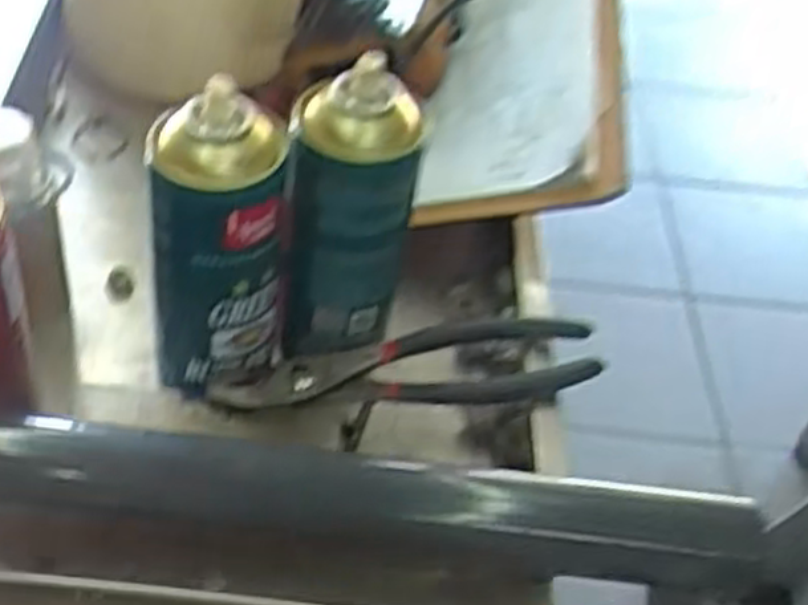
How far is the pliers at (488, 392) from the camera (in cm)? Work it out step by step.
Edge pixels: (208, 392), (604, 364)
True size across the view ≈ 20.1 cm
Size in the image = √((604 - 208)² + (392 - 364)²) = 397 px
Focal length ≈ 1050 px
Distance from the camera = focal length · true size / size in the image = 1050 · 20.1 / 397 = 53.2 cm
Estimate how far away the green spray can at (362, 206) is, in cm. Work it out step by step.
Edge pixels: (362, 55), (350, 351)
True size across the view ≈ 14.7 cm
Size in the image = √((362 - 350)² + (351 - 55)²) = 296 px
Distance from the camera = focal length · true size / size in the image = 1050 · 14.7 / 296 = 52.1 cm
